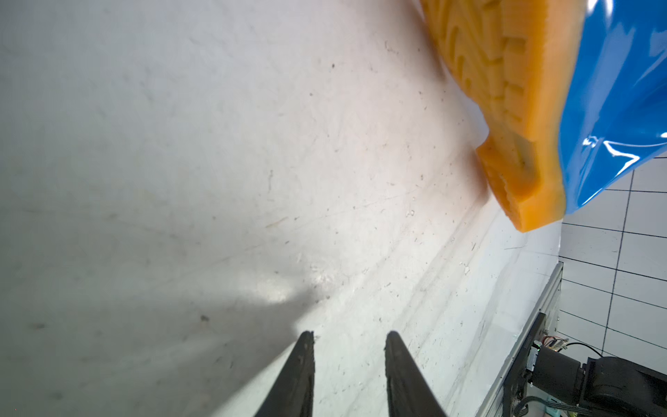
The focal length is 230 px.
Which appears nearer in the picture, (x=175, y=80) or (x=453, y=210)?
(x=175, y=80)

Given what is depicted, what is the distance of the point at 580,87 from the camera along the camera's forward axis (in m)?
0.09

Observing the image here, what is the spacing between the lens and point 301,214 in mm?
94

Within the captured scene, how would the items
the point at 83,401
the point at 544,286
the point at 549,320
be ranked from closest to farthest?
the point at 83,401
the point at 544,286
the point at 549,320

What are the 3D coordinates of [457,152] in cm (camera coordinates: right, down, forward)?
(8.4, -3.7, 16.7)

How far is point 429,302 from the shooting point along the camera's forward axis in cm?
17.3

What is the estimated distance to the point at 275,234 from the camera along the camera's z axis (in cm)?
8.9

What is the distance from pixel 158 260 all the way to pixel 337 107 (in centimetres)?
7.9

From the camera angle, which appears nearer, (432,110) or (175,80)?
(175,80)

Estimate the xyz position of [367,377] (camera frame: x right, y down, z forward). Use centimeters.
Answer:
(1.6, 9.3, 13.6)

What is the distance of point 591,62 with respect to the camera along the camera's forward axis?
0.08 m

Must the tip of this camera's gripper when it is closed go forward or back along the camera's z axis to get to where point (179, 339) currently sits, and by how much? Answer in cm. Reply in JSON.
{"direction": "back", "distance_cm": 2.2}

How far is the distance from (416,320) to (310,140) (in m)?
0.14

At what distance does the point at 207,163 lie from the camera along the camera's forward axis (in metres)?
0.07

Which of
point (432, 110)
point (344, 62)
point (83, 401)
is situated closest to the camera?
point (83, 401)

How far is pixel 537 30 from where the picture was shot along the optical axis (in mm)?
70

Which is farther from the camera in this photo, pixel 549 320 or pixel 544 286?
pixel 549 320

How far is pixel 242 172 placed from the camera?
0.08 metres

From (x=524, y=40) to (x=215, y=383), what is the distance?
0.489 feet

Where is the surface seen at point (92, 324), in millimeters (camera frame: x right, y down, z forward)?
(-64, 28, 60)

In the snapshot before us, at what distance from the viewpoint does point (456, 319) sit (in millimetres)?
210

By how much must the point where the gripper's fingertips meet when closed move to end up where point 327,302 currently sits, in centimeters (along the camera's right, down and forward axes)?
(-0.6, -0.8, 1.5)

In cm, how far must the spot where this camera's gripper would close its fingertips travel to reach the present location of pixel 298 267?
3.2

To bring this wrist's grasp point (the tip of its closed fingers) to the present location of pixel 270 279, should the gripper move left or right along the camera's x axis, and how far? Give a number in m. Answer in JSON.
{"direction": "left", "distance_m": 0.027}

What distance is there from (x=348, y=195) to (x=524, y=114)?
7.6 centimetres

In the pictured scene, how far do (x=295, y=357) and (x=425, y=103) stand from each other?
0.439 feet

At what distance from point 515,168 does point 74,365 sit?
20.0 centimetres
